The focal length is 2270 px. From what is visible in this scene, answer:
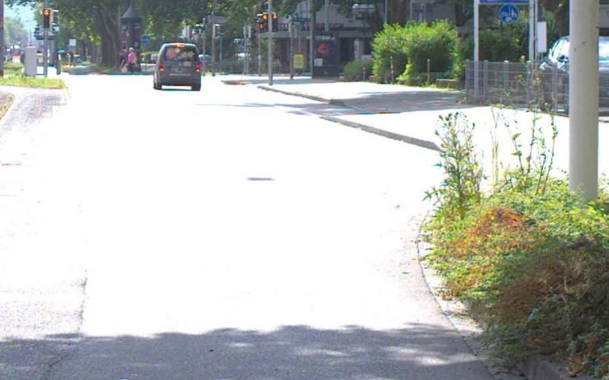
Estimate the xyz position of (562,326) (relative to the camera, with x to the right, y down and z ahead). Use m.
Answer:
(1.22, 0.64, 10.89)

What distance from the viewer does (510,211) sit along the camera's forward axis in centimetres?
1555

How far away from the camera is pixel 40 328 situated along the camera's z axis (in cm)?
1227

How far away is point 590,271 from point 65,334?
286 centimetres

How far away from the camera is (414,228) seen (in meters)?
20.2

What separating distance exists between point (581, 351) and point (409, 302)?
3.56 metres

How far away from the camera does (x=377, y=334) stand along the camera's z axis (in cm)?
1244

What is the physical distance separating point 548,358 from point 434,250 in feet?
23.4

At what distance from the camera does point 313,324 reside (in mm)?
12760

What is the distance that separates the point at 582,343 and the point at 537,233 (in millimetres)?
4164

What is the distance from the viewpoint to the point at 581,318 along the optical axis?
34.4 feet

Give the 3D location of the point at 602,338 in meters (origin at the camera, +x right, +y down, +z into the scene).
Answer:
(1.35, 0.66, 10.41)

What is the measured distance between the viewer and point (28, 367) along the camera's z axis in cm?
1096

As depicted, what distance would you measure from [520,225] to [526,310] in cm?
363

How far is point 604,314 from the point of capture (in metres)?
10.7

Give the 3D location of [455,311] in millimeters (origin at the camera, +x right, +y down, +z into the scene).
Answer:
(901, 718, 13615)

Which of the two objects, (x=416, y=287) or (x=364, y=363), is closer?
(x=364, y=363)

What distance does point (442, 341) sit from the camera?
12129 mm

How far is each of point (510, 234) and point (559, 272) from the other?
10.4 ft
